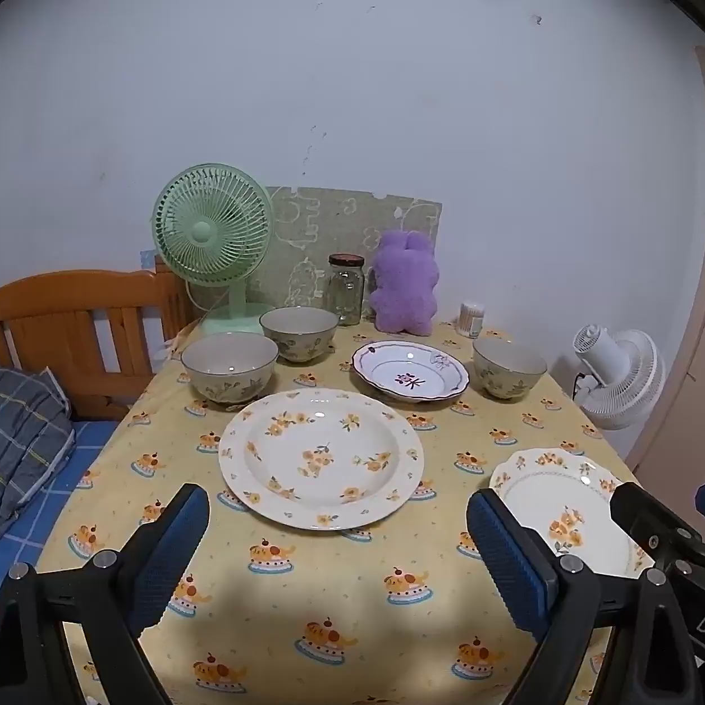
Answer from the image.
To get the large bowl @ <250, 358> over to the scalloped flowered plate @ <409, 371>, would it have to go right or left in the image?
right
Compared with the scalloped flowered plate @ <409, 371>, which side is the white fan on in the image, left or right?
right
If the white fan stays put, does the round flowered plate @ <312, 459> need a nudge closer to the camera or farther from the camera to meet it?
farther
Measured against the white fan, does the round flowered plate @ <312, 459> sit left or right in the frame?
left
